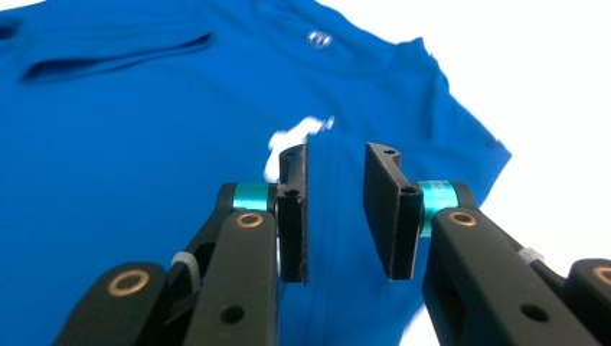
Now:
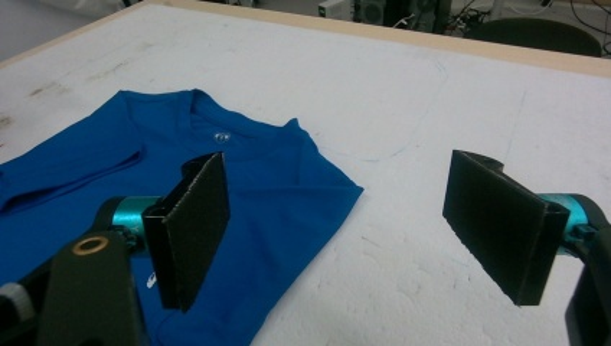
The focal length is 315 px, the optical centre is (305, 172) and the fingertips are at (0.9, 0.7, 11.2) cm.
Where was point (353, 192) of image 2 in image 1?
[499, 159]
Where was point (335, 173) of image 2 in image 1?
[476, 127]
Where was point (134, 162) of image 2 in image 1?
[201, 46]
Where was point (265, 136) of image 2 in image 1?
[378, 52]
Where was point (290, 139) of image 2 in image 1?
[414, 65]
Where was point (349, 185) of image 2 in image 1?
[494, 147]
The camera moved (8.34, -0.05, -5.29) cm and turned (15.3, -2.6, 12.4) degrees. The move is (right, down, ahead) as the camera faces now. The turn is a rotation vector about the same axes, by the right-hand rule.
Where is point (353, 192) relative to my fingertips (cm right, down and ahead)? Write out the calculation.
Match in image 1: (499, 159)
Lens distortion: small
With the camera's turn undone = (499, 159) rotated by (-15.3, 2.6, -12.4) degrees = (522, 199)
Parallax in x = 522 - 353 = 169 px
Pixels from centre = 522 - 305 = 217 px
Depth = (focal length * move right - pixels from centre * move ahead) / parallax = (315 * 8.34 - 217 * (-5.29)) / 169 = (2627.1 - (-1147.93)) / 169 = 3775.03 / 169 = 22.3 cm
Right of the camera = (x - centre x) * depth / focal length = (353 - 305) * 22.3 / 315 = 3.4 cm
Down from the camera = (y - centre y) * depth / focal length = (192 - 172) * 22.3 / 315 = 1.4 cm
Offset = (right, down, depth) - fingertips = (3.4, 1.4, 22.3) - (0.9, 0.7, 11.2) = (2.5, 0.7, 11.1) cm
Between the fingers? no
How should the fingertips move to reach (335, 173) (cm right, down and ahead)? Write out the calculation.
Match in image 1: (476, 127)
Lens distortion: small
With the camera's turn undone = (476, 127) rotated by (-15.3, 2.6, -12.4) degrees = (487, 173)
Parallax in x = 487 - 335 = 152 px
Pixels from centre = 487 - 305 = 182 px
Depth = (focal length * move right - pixels from centre * move ahead) / parallax = (315 * 8.34 - 182 * (-5.29)) / 152 = (2627.1 - (-962.78)) / 152 = 3589.88 / 152 = 23.6 cm
Right of the camera = (x - centre x) * depth / focal length = (335 - 305) * 23.6 / 315 = 2.2 cm
Down from the camera = (y - centre y) * depth / focal length = (173 - 172) * 23.6 / 315 = 0.1 cm
Offset = (right, down, depth) - fingertips = (2.2, 0.1, 23.6) - (0.9, 0.7, 11.2) = (1.3, -0.6, 12.4) cm
Between the fingers? no
